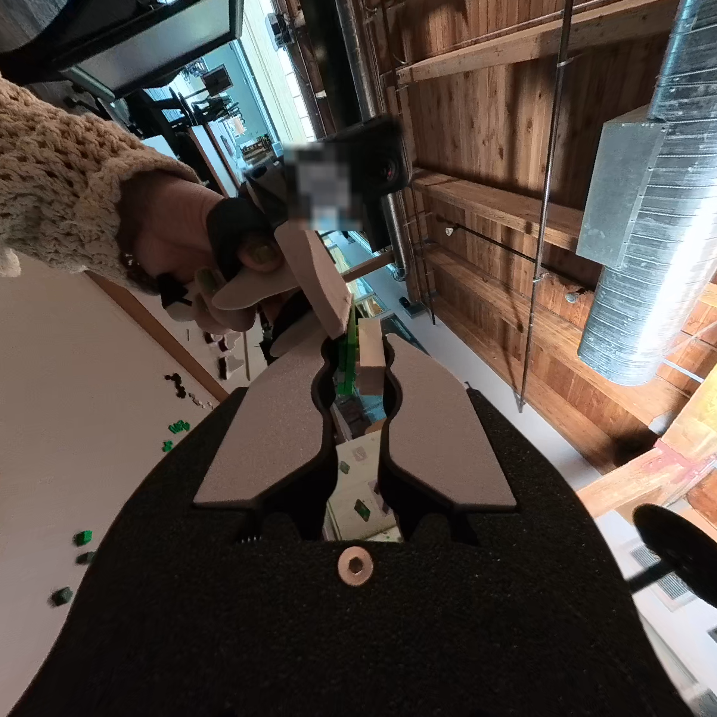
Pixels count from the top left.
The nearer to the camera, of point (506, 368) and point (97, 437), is point (97, 437).
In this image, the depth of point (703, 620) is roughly 2.52 m.
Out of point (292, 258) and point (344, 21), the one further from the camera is point (344, 21).
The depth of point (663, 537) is 1.27 m.
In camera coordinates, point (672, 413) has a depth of 2.45 m.
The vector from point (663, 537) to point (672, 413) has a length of 1.76 m.
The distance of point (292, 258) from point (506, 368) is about 5.15 m.
